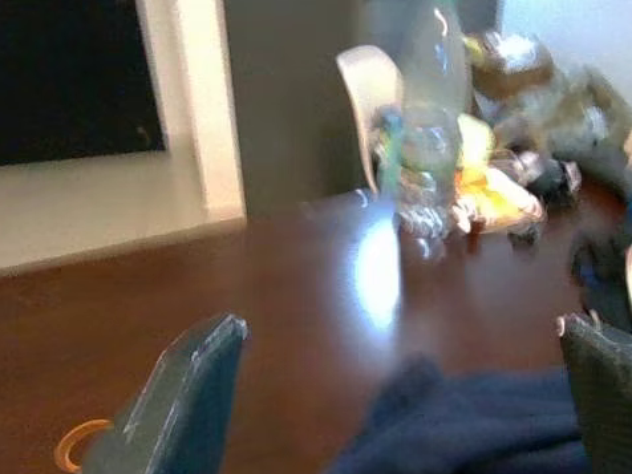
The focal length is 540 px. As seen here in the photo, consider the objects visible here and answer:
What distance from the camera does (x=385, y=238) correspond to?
0.66 meters

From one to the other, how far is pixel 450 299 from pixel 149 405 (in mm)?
479

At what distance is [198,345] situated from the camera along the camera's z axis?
97 millimetres

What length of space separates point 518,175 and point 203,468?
0.74 meters

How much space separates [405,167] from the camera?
64.2 cm

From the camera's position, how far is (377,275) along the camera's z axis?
58.3 centimetres

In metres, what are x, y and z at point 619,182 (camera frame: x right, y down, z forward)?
(0.401, -0.073, 0.687)

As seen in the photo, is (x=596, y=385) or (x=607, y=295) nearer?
(x=596, y=385)

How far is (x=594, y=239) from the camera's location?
1.837 feet

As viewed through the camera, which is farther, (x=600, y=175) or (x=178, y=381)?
(x=600, y=175)

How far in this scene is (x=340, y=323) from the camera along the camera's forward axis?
1.673ft

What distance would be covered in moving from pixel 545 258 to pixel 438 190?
0.471 feet

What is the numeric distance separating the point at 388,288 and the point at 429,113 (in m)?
0.20

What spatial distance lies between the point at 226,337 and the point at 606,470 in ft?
0.23

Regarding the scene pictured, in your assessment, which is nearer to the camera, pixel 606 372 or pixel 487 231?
pixel 606 372

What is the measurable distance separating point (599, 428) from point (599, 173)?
733 mm

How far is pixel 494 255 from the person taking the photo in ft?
2.00

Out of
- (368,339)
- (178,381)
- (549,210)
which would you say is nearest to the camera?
(178,381)

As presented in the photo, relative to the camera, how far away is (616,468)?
8.3 cm

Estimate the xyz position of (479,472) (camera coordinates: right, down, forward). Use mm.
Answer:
(68, 98, 219)

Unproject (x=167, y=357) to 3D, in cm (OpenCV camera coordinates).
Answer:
(-2.5, 2.0, 9.3)

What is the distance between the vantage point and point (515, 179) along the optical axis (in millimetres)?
746

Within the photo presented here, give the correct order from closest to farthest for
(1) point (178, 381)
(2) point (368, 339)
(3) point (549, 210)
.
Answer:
(1) point (178, 381)
(2) point (368, 339)
(3) point (549, 210)
